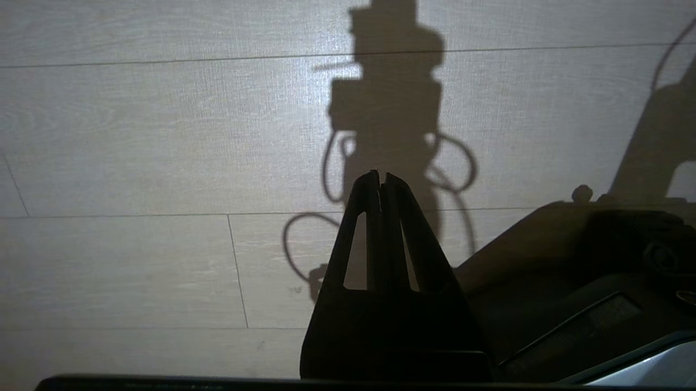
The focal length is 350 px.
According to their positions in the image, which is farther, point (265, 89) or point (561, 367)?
point (265, 89)

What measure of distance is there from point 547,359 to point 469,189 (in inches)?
8.90

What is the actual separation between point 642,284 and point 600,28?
0.28 metres

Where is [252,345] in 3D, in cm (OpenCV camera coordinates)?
(-15.6, 23.7, 57.2)

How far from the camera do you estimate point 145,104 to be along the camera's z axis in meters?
0.44

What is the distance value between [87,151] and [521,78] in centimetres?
55.3

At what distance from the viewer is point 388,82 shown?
41.9 cm

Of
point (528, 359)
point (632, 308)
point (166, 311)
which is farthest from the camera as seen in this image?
point (166, 311)

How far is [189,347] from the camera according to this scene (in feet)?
1.90

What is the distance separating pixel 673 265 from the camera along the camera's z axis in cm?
34.6

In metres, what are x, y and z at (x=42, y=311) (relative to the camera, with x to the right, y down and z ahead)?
(-0.488, 0.180, 0.563)

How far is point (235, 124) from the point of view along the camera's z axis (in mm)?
442

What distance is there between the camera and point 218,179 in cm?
46.9

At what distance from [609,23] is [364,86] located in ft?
0.92

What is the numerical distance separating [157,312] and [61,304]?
0.506ft

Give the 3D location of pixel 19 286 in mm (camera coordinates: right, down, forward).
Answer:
(-508, 135, 546)

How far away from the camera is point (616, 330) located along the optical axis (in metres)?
0.27

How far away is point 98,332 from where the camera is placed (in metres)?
0.57

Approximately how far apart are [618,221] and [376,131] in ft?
1.03

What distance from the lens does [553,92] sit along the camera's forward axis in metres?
0.42

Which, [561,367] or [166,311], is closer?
[561,367]

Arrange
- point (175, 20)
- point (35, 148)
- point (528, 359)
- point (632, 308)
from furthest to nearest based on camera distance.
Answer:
point (35, 148), point (175, 20), point (528, 359), point (632, 308)
